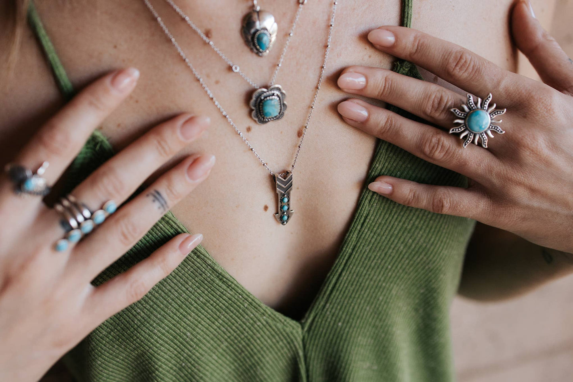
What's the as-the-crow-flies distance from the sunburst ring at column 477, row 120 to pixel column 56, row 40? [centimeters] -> 19.2
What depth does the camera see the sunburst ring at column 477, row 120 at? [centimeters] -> 19.1
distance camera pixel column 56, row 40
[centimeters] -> 17.6
